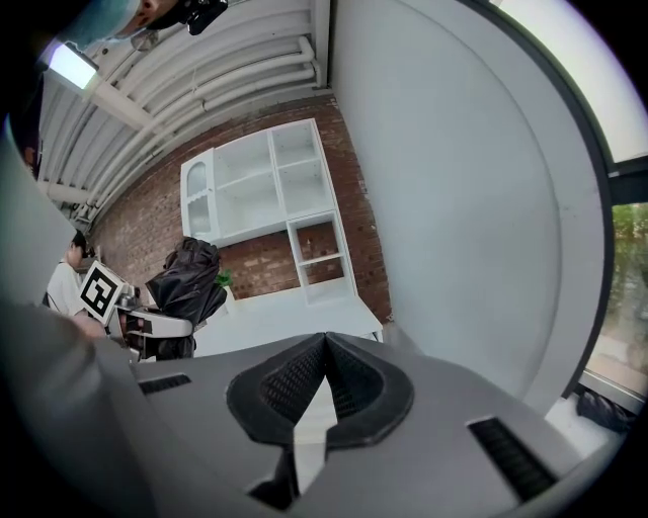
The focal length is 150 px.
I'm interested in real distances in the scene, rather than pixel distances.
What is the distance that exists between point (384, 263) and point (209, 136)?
2.073 metres

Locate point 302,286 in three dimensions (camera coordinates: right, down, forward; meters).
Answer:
(-0.125, 0.169, 0.844)

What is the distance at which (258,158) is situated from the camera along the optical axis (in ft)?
3.350

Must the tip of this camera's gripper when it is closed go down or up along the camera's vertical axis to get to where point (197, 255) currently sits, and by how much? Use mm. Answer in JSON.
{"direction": "up", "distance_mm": 55}

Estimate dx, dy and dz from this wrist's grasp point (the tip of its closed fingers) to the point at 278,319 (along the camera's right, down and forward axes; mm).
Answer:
(-234, 278, 653)

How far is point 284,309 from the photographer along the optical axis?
889mm

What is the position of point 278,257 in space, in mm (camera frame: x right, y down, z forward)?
(-346, 5, 1133)

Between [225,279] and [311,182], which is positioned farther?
[311,182]

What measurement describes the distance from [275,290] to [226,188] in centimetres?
80.6

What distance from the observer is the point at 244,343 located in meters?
0.566

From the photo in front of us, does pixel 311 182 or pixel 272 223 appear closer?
pixel 272 223

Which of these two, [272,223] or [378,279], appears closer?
[272,223]

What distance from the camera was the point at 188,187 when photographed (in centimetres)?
78.0

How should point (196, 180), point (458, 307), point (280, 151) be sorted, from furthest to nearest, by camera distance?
point (280, 151), point (196, 180), point (458, 307)

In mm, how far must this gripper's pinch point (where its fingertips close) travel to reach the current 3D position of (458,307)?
648

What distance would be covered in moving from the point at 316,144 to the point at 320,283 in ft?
3.061

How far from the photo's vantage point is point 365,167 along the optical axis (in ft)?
3.432

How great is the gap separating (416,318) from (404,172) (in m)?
0.806

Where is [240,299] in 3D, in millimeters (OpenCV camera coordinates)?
(-636, 327, 1051)

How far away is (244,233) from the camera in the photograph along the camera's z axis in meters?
0.854

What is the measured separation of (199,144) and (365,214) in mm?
1775

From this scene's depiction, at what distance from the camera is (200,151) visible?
1079 mm

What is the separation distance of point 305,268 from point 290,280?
151 mm

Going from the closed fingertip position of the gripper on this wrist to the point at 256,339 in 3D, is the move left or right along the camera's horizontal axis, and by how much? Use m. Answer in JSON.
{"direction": "left", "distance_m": 0.288}

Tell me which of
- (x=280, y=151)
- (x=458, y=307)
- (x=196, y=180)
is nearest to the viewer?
(x=458, y=307)

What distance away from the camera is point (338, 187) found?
1.136 m

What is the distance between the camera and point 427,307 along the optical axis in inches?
26.53
